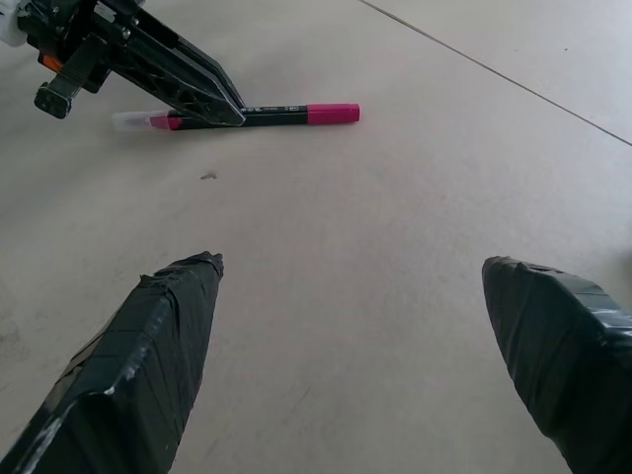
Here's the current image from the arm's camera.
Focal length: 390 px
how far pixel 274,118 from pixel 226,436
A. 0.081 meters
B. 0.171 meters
B
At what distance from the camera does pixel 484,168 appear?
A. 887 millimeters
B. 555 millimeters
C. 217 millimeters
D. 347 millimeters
C
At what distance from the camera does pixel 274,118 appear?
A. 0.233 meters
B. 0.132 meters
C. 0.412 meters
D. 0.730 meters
A
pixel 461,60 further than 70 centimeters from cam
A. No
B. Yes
A
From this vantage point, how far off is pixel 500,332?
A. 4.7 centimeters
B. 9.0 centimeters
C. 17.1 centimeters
B
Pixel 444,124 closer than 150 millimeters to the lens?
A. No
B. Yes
A
